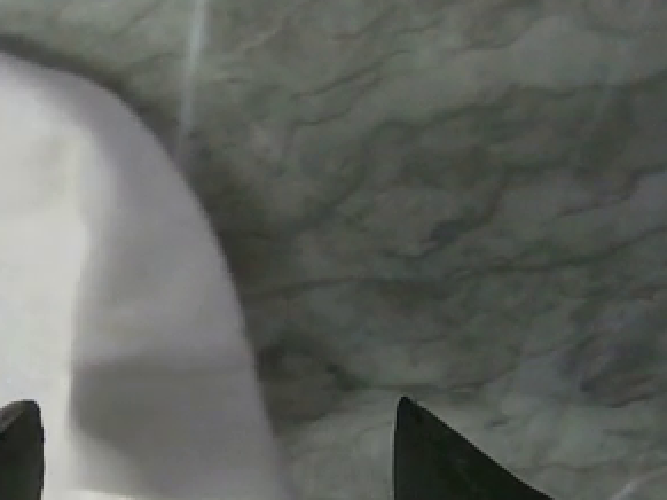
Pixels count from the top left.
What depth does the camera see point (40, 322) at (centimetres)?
Approximately 16.2 centimetres.
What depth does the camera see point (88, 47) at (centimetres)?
Approximately 14.4 centimetres.
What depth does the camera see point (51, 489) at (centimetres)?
Approximately 17.5 centimetres.
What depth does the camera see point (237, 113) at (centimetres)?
Approximately 14.6 centimetres.
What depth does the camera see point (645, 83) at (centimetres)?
Approximately 14.1 centimetres.
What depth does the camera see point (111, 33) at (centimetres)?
Approximately 14.3 centimetres.
